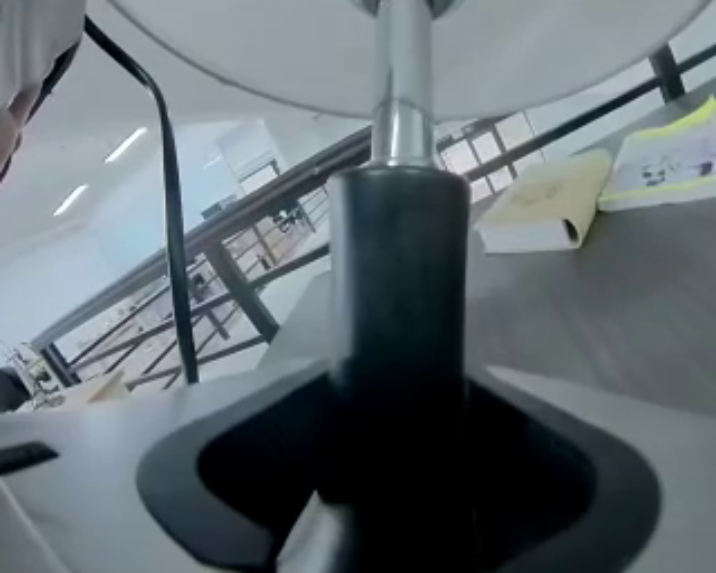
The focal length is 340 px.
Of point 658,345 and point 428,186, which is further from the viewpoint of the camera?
point 658,345

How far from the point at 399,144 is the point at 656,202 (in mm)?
449

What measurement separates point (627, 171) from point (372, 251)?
525 millimetres

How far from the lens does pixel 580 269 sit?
1.116ft

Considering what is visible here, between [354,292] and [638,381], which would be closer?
[354,292]

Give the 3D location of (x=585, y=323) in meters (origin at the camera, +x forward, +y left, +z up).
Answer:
(0.286, -0.212, -0.046)

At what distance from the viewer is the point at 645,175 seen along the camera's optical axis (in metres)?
0.349

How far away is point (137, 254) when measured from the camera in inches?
228.81

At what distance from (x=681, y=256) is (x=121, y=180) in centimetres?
663.3

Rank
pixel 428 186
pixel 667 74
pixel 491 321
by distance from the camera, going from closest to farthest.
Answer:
pixel 428 186
pixel 491 321
pixel 667 74

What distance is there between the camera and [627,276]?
287mm

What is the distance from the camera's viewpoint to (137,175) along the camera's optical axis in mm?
4982

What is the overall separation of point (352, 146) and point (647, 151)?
0.632 meters

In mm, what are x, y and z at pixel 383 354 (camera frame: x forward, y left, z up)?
(77, -6, -15)

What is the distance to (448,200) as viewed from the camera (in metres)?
0.070

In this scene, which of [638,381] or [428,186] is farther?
[638,381]

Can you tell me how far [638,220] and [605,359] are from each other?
0.215 metres

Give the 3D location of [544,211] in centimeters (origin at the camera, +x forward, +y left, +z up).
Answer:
(39.9, -24.8, 9.0)

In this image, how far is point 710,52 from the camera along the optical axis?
49.1cm

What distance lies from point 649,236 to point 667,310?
0.402 ft

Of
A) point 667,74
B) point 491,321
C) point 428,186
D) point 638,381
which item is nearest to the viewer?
point 428,186

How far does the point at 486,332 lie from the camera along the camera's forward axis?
365 mm

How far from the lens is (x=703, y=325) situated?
0.195m
